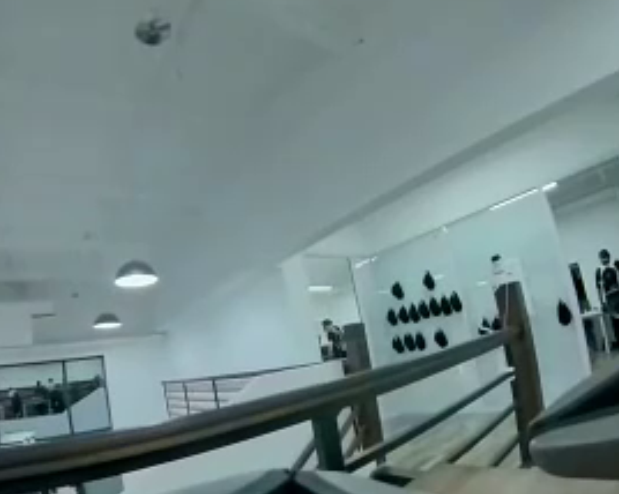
depth reading for the spot at [255, 199] = 3.70 m
the spot at [530, 222] range from camera = 3.63 m
the spot at [176, 338] minus the spot at [576, 160] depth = 2.00 m
closest between the spot at [456, 236] and the spot at [594, 123] = the spot at [594, 123]
